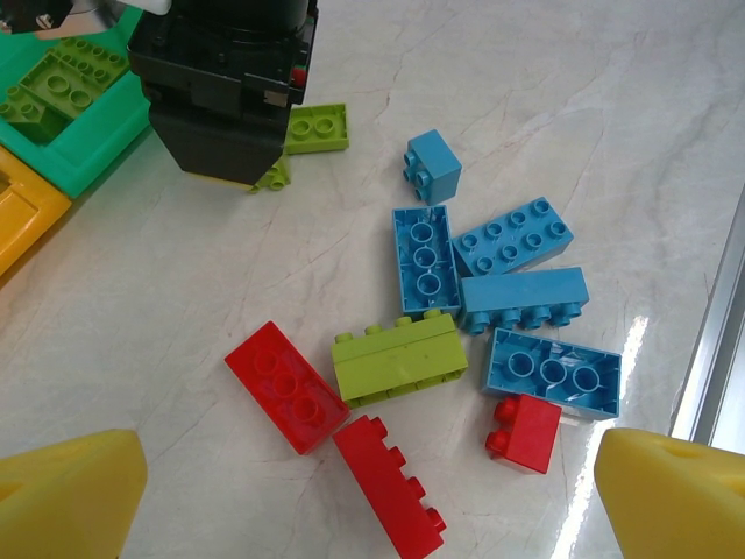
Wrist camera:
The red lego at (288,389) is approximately 3.1 centimeters in width.
